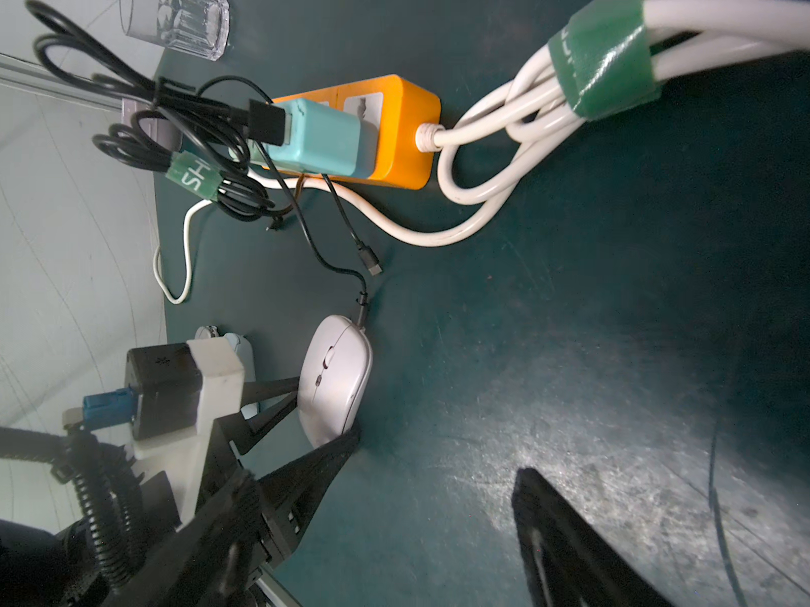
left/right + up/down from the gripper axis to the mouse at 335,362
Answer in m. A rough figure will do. 0.03 metres to the left, then 0.06 metres down
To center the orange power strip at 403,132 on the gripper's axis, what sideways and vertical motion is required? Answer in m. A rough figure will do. 0.01 metres to the right, then 0.08 metres up
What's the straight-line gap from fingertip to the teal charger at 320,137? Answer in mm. 140 millimetres
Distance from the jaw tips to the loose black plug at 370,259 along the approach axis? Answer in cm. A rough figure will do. 15 centimetres
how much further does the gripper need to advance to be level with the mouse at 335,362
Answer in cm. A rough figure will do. 14 centimetres
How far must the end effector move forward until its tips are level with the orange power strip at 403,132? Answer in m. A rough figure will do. 0.13 metres
